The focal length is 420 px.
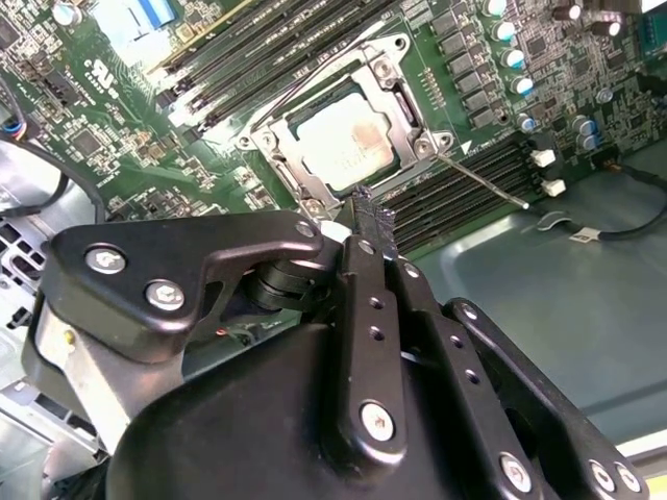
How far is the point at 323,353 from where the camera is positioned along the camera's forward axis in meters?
0.081

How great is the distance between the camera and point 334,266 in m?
0.113

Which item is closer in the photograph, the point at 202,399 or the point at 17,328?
the point at 202,399

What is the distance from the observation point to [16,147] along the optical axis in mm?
237

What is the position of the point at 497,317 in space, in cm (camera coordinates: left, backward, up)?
(-8.2, -20.3, -3.4)

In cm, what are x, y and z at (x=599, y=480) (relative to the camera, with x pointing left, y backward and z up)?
(-4.8, -7.4, -4.2)

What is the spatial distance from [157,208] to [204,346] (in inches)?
4.21

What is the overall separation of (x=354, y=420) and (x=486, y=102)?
195 millimetres

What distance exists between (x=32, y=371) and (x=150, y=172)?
0.556 feet

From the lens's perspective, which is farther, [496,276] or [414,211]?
[414,211]

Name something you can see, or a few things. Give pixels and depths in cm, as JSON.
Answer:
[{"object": "thin metal lever", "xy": [488, 184], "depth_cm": 23.8}, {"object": "cpu cover", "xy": [413, 109], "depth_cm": 21.4}]

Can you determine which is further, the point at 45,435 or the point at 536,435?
the point at 45,435

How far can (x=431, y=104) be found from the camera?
21.5 cm

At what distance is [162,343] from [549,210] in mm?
230

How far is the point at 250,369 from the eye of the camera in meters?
0.071

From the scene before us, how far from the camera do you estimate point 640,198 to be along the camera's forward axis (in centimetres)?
20.6

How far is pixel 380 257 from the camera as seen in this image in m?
0.120

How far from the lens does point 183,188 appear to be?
0.238 metres
